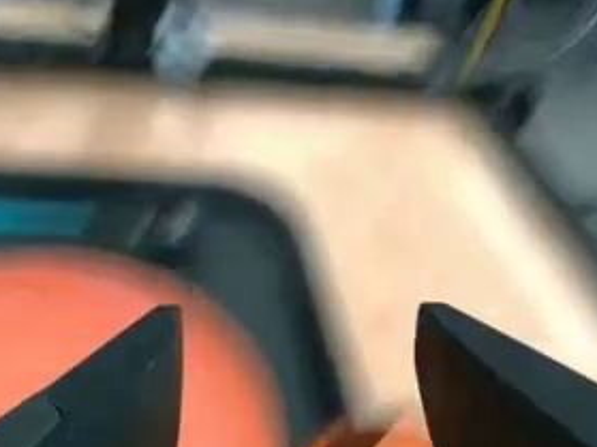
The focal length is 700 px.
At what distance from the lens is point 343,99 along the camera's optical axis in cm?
75.8

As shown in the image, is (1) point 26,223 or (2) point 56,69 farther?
(2) point 56,69

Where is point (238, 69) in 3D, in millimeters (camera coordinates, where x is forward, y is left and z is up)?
(727, 65, 163)

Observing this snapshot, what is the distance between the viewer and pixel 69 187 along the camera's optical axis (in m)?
0.52

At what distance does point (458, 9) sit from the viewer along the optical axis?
338.2 centimetres

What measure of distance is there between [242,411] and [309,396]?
0.06 metres

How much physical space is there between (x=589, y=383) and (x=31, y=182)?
501 millimetres

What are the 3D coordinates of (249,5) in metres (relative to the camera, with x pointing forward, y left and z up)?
(3.105, 0.231, 0.988)

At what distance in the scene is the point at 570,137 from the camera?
2814 millimetres

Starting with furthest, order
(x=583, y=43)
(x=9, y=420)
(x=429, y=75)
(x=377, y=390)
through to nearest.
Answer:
1. (x=583, y=43)
2. (x=429, y=75)
3. (x=377, y=390)
4. (x=9, y=420)

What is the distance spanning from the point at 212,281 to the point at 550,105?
9.297 ft

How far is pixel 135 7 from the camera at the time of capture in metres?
0.63

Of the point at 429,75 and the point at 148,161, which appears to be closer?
the point at 148,161

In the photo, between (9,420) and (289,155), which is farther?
(289,155)

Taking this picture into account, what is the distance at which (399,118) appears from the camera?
2.449 feet

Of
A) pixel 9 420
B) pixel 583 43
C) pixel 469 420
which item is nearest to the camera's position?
pixel 9 420

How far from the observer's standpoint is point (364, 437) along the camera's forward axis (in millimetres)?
218

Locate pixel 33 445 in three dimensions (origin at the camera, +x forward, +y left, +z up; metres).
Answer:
(0.061, 0.024, -0.020)

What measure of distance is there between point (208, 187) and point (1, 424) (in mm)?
492

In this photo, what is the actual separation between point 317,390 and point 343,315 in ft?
0.24

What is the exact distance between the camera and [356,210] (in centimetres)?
59.1

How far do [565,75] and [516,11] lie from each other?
2.014ft

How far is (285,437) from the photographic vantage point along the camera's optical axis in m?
0.39
